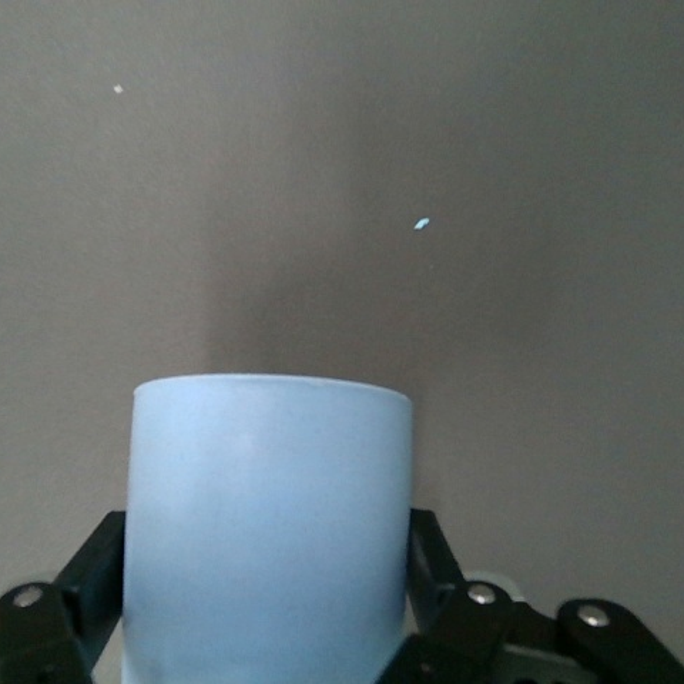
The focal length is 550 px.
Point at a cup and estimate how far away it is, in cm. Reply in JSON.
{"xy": [265, 537], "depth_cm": 10.7}
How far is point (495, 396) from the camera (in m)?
0.262
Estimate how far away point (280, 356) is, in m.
0.256
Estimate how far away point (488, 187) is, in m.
0.265
